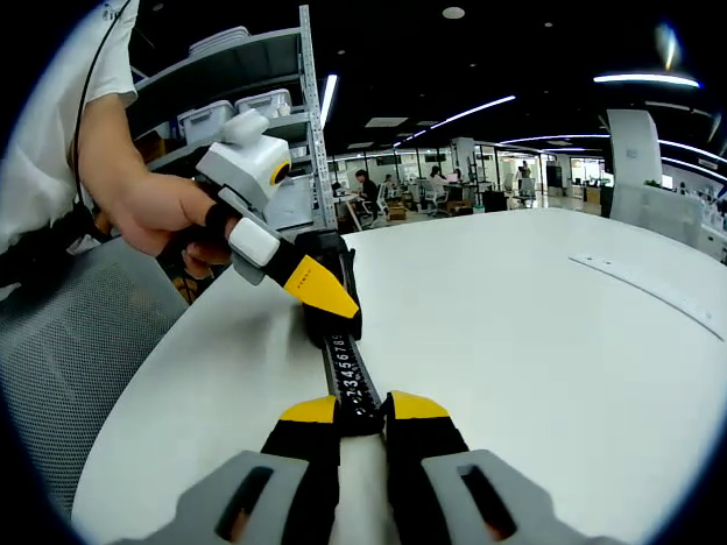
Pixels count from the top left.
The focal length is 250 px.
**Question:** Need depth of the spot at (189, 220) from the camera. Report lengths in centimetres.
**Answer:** 15.7 cm.

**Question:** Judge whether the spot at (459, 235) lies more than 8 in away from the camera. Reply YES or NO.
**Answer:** YES.

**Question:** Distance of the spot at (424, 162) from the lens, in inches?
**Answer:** 211.2 in.

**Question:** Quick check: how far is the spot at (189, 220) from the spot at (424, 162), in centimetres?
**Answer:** 603.4 cm.

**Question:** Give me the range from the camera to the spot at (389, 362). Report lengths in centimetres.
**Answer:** 16.0 cm.

